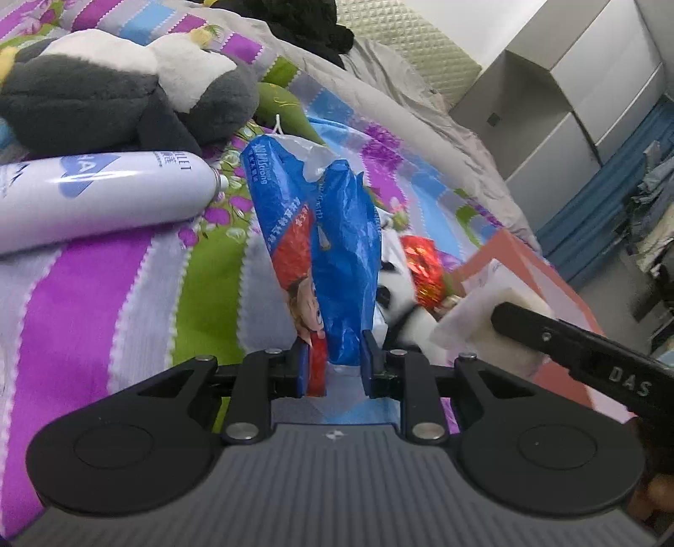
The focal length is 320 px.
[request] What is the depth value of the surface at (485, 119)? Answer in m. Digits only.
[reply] 1.956
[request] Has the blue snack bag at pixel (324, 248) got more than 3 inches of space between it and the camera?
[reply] yes
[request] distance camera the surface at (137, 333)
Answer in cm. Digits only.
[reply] 16.0
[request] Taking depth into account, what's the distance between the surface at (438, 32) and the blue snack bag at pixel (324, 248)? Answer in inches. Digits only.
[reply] 81.0
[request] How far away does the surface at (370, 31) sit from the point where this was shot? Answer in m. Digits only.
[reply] 1.450
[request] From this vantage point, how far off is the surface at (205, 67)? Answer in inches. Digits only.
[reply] 9.7
